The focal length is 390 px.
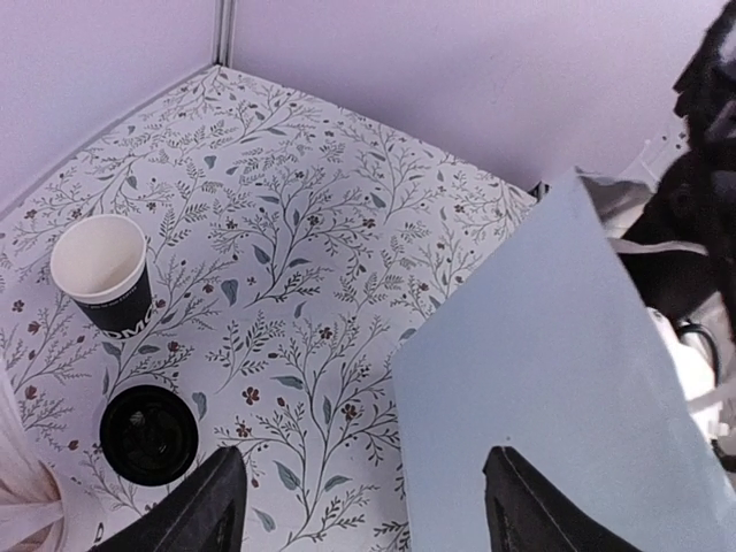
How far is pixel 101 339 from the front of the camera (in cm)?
33.5

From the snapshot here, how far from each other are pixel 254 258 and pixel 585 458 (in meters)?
0.394

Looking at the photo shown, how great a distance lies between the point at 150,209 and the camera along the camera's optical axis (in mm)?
445

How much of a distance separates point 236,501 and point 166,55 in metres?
0.760

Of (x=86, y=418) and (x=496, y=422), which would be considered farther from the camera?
(x=86, y=418)

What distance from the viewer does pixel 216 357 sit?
0.363 m

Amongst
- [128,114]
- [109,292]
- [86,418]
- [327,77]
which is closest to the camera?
[109,292]

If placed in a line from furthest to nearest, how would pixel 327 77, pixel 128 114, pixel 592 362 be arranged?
pixel 327 77, pixel 128 114, pixel 592 362

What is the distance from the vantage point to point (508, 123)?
670mm

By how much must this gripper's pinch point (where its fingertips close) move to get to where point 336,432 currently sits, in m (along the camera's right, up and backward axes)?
(-0.027, -0.102, -0.256)

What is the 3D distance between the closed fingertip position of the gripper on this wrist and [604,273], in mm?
116

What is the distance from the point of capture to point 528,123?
2.148 feet

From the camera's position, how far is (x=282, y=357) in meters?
0.382

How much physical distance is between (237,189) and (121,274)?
21.9 centimetres

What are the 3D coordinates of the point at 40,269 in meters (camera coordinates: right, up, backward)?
(-0.381, 0.001, -0.353)

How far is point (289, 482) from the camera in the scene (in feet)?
1.018

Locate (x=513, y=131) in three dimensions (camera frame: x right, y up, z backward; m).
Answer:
(0.283, 0.263, -0.677)

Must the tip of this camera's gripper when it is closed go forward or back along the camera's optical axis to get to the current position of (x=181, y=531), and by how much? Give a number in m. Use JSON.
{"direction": "back", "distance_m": 0.038}

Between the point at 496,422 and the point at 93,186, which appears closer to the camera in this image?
the point at 496,422

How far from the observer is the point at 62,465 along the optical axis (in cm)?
25.2

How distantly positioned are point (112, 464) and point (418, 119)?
730 mm

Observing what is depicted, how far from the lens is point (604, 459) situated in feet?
0.400

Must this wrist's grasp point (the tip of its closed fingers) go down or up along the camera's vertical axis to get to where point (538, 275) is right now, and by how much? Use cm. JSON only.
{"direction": "up", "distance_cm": 4.9}

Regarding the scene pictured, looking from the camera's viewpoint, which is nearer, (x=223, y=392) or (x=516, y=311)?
(x=516, y=311)

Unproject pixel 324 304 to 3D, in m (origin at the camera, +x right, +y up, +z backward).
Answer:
(-0.044, -0.037, -0.433)

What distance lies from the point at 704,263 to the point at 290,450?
1.113 feet

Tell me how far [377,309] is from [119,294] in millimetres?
275
